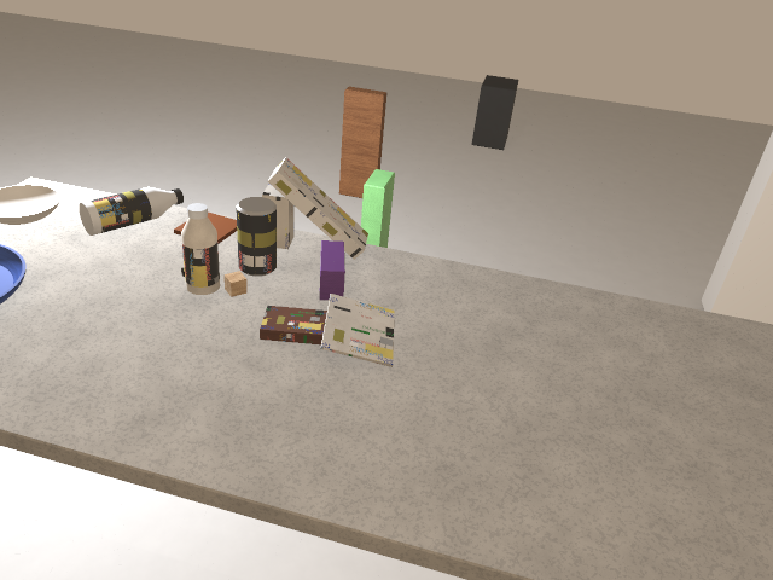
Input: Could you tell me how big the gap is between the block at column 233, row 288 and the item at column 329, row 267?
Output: 4.7in.
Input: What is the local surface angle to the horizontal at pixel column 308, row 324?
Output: 0°.
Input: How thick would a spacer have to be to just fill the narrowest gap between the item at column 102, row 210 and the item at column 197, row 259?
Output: 8.4in.
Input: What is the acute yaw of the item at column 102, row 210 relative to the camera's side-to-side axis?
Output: 43°.
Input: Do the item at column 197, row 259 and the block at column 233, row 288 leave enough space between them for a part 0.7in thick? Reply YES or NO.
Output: NO.
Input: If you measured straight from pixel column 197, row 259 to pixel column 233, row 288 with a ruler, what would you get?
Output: 2.9in.
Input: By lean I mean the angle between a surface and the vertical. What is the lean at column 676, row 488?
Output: 90°.
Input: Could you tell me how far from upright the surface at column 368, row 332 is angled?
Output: 78°.
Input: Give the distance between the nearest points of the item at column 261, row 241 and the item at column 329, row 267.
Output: 3.0in.
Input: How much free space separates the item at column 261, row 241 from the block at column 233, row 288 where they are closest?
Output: 1.2in.
